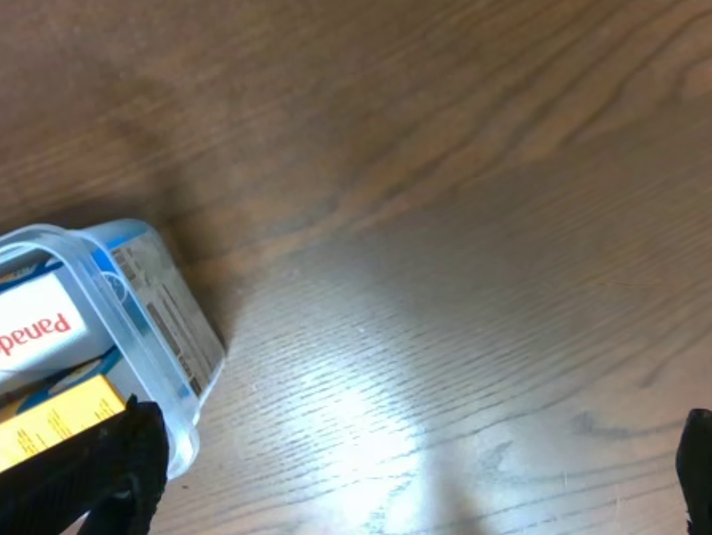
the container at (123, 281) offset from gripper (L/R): left 15 cm
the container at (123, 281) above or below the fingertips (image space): above
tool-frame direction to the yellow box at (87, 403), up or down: down
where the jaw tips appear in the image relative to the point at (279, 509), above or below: above
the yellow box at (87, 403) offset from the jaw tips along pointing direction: 12 cm
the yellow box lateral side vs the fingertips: left
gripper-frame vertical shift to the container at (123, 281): down 4 cm
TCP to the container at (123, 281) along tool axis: 15 cm
